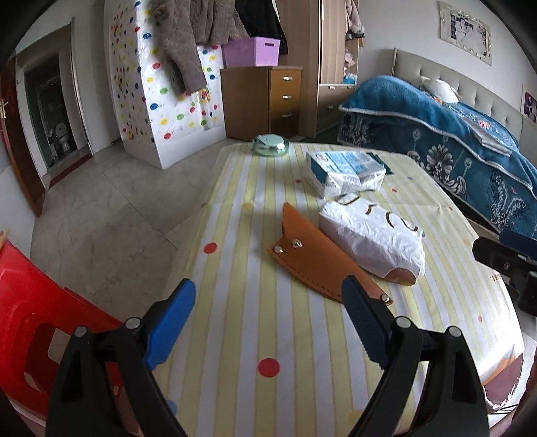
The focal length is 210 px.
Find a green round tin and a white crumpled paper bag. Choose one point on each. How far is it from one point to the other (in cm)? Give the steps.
Green round tin: pixel (270, 145), depth ≈ 34.1 cm
White crumpled paper bag: pixel (373, 235), depth ≈ 18.1 cm
Offset in the image plane ≈ 17.9 cm
Depth offset = 34.1 - 18.1 = 16.0 cm
Distance = sqrt(offset in the image plane^2 + depth offset^2) = sqrt(17.9^2 + 16.0^2) = 24.0 cm
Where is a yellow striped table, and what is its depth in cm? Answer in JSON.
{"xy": [285, 336], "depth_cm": 13.9}
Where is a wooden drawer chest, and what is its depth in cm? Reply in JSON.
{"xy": [264, 100], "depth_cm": 115.0}
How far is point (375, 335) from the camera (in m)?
0.07
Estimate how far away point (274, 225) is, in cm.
22.6
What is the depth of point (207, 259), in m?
0.19
